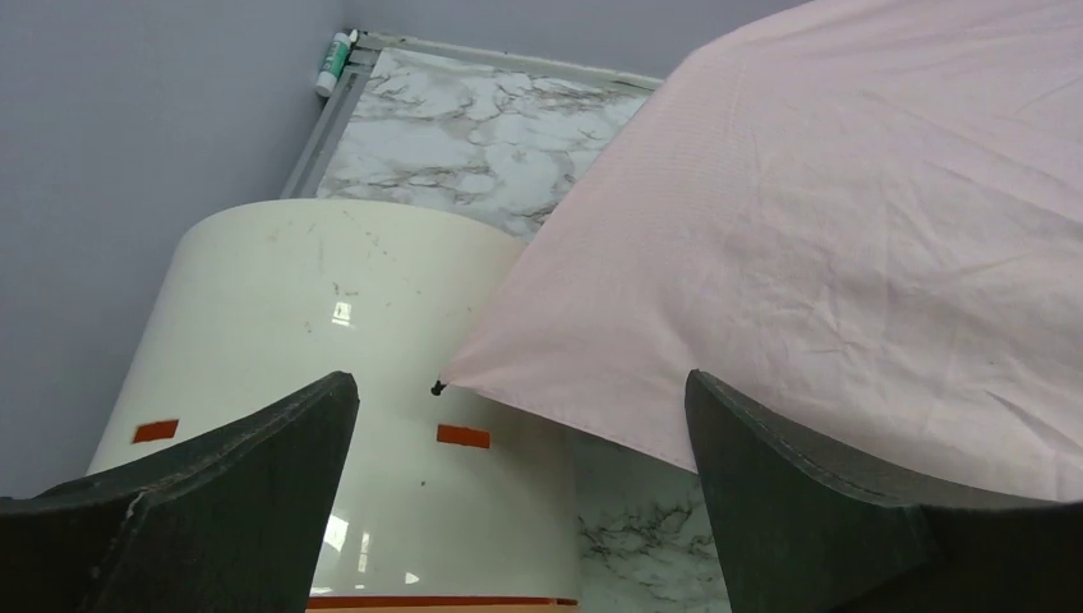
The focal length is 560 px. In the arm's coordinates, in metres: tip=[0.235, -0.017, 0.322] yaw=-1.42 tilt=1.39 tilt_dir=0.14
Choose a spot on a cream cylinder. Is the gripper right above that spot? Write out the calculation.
Cream cylinder: pixel (294, 294)
Going straight down, the gripper lands at: (515, 414)
Offset right in the picture: about -0.090 m
Offset up in the picture: about 0.060 m
Picture right, in the arm's axes = (cos(yaw), sin(yaw)) = (cos(-1.42), sin(-1.42)) = (0.150, -0.989)
Picture up, in the arm's axes = (-sin(yaw), cos(yaw)) = (0.989, 0.150)
Move = offset right * picture right + offset up * picture up = -0.090 * (0.150, -0.989) + 0.060 * (0.989, 0.150) = (0.046, 0.098) m
Goal = tip + move = (0.235, -0.017) + (0.046, 0.098) = (0.281, 0.081) m
Length of the move = sqrt(0.046^2 + 0.098^2) = 0.108 m
Lined up (within 0.02 m)? 0.108 >= 0.02, so no
